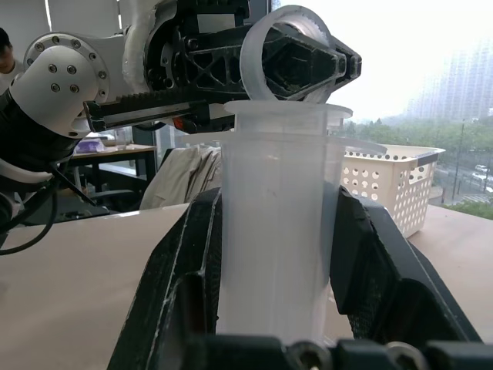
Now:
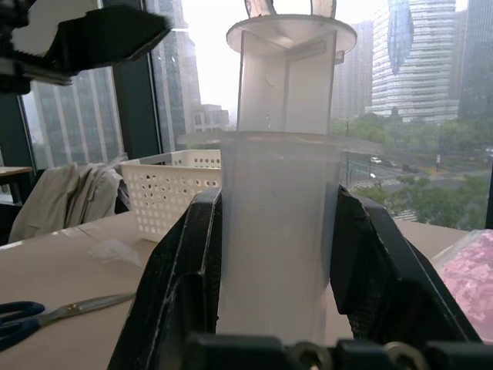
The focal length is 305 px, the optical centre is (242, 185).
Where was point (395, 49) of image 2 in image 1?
out of view
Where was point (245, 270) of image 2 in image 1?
moved
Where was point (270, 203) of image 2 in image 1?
moved
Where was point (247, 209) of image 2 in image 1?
moved
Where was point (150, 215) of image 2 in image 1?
hidden
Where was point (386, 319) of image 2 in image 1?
on the gripper
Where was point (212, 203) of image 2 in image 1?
on the gripper
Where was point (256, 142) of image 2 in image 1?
moved
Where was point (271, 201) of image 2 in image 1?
moved
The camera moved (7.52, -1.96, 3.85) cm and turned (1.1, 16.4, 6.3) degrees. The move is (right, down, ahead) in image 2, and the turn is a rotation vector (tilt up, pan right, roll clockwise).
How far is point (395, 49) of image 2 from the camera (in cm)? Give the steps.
In image 1: out of view, so can't triangulate
Estimated depth ≈ 75.8 cm
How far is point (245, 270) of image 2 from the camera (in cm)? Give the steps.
In image 1: it moved, so can't triangulate
Estimated depth ≈ 8.6 cm
